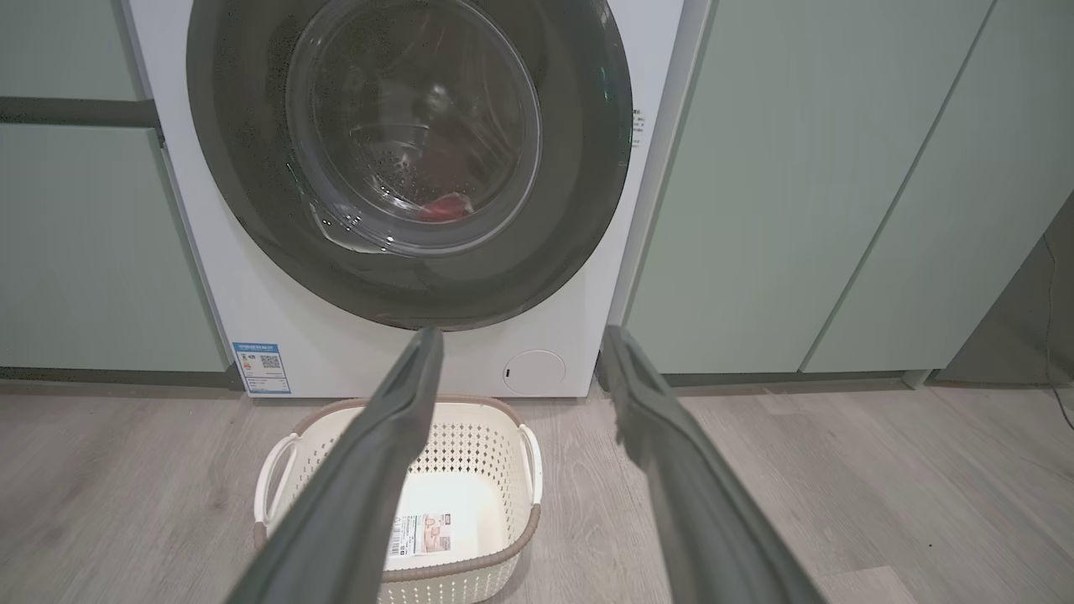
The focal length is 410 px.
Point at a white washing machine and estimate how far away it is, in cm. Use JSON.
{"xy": [408, 135], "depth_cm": 53.9}
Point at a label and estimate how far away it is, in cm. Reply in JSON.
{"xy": [258, 359], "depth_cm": 67.2}
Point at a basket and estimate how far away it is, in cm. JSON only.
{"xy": [475, 471], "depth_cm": 64.4}
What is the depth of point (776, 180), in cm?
62.1
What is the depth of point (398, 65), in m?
0.495
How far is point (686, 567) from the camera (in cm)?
5.7
